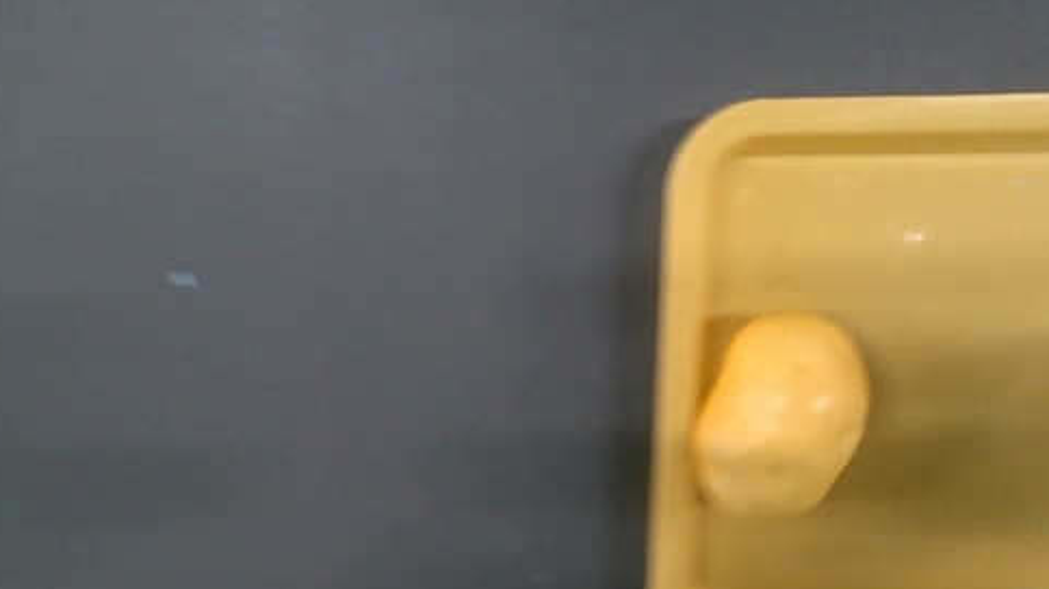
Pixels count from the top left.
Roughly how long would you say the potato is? approximately 3.5 in
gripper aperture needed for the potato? approximately 2.4 in
